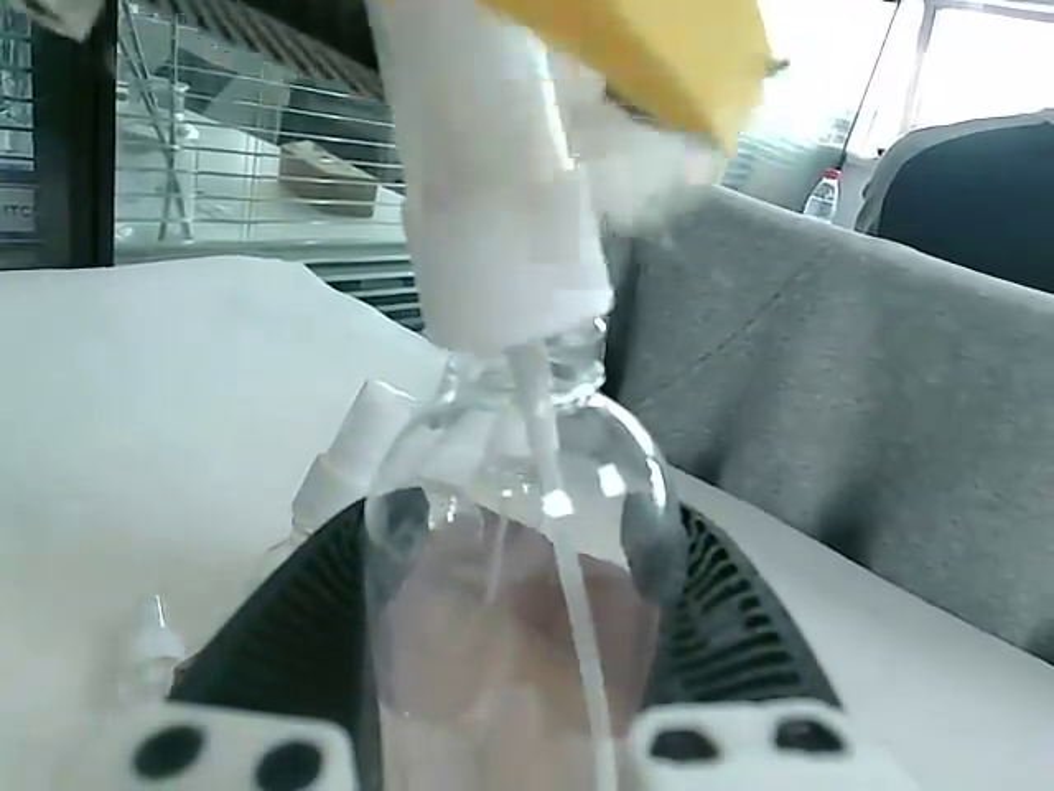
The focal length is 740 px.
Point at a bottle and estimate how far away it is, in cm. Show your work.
Location: (473, 539)
Endpoints: (366, 572), (685, 548)
Span in the image = sqrt((685 - 366)^2 + (572 - 548)^2) = 320 px
True span ≈ 4.5 cm
Distance from the camera = focal length * true span / span in the image = 740 * 4.5 / 320 = 10.4 cm
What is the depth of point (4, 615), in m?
0.276
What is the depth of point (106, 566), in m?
0.312
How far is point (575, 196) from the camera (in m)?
0.089
